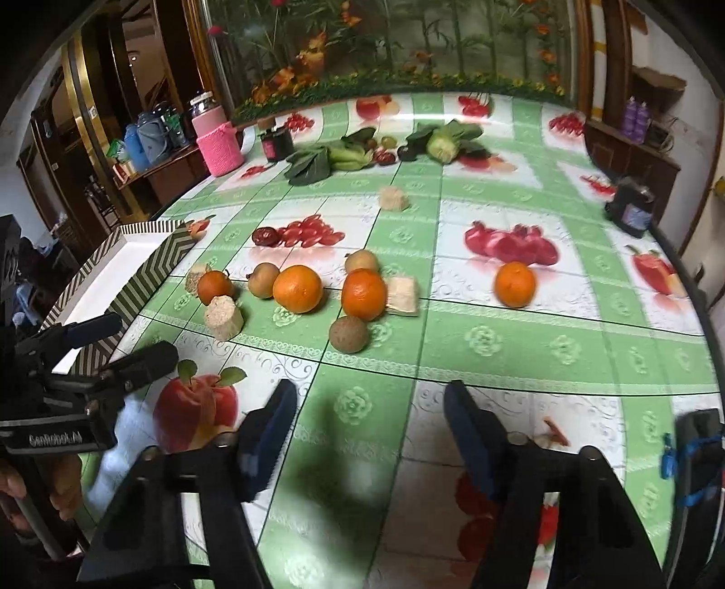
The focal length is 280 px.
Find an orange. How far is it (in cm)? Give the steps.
Position in the image: (298, 285)
Endpoints: (286, 308), (311, 269)
Apparent size = √((311 − 286)² + (308 − 269)²) = 46 px
Real size ≈ 3.1 cm
Depth = focal length × real size ÷ apparent size = 280 × 3.1 ÷ 46 = 18.9 cm
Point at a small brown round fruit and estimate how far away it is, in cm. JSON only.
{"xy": [263, 279], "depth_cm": 19.2}
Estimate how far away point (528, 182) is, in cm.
28.7
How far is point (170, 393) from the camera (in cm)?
15.9
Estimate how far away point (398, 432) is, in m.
0.132
